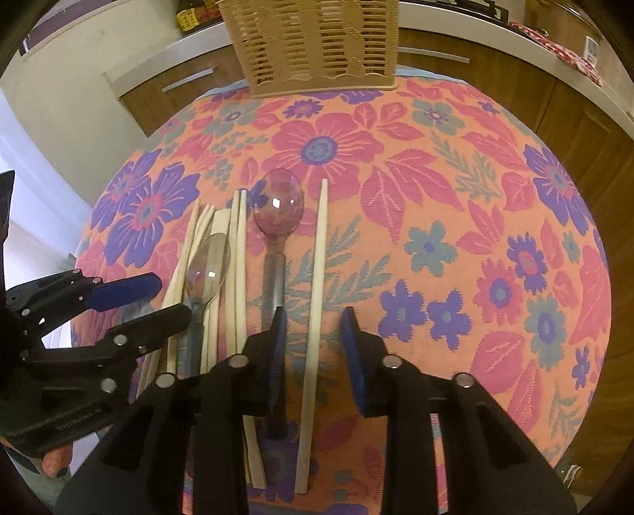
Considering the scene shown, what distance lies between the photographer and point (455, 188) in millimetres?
156

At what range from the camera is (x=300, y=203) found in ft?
0.522

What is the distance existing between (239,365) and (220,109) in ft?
1.015

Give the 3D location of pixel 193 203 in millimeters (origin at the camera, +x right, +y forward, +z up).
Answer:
(-103, 183, 45)

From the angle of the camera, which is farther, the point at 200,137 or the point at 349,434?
the point at 200,137

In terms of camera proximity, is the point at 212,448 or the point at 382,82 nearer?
the point at 212,448

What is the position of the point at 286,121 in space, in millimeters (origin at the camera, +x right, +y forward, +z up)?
(-29, 216, 137)

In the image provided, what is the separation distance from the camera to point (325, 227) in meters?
0.152

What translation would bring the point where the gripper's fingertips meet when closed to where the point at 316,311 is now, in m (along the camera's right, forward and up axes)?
(-0.001, 0.001, 0.007)

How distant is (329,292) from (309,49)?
248mm

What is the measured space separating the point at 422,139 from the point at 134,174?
1.064 feet

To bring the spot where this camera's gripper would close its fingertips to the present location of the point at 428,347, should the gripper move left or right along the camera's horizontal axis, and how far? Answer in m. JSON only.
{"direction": "right", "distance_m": 0.060}

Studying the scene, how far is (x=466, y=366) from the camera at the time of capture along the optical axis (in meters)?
0.106

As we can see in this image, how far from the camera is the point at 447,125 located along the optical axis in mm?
189

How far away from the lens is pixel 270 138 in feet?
0.676

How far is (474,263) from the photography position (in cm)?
13.1

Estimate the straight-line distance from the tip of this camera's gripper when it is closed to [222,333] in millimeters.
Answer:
57

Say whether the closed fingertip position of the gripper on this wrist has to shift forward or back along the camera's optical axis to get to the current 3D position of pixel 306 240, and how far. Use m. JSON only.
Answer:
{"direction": "forward", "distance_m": 0.024}

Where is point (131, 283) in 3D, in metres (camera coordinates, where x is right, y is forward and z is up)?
(-0.125, 0.130, -0.017)

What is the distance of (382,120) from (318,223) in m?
0.134

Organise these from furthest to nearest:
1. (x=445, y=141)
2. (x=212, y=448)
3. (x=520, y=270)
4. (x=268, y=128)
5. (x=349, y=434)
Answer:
(x=268, y=128) → (x=445, y=141) → (x=520, y=270) → (x=349, y=434) → (x=212, y=448)

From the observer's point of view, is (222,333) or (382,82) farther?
(382,82)

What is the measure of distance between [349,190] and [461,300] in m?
0.103

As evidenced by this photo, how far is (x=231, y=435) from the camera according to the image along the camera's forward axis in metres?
0.047

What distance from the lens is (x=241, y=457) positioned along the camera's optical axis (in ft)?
0.142

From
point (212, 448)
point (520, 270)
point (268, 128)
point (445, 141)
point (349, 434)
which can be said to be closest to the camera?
point (212, 448)

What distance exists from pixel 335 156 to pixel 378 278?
0.106 meters
